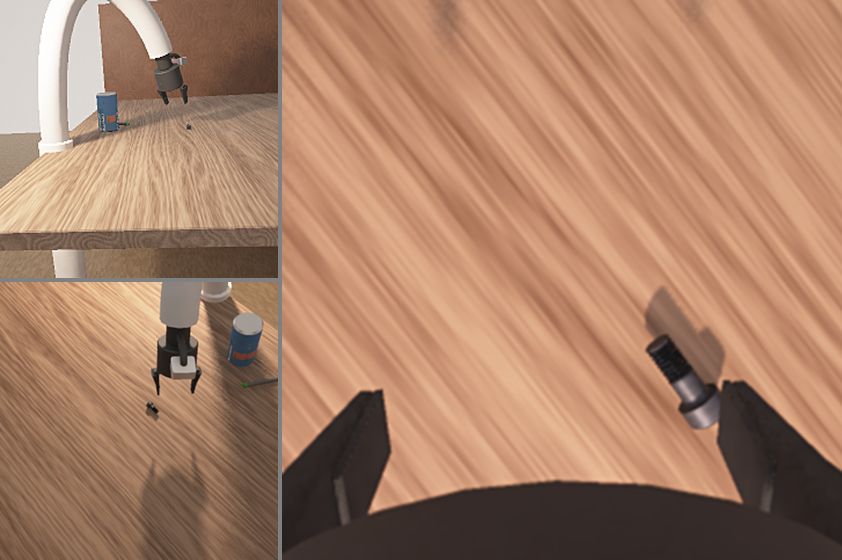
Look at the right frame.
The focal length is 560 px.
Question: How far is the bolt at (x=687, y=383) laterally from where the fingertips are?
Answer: Right: 0.04 m

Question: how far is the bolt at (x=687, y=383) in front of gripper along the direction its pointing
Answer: 0.06 m

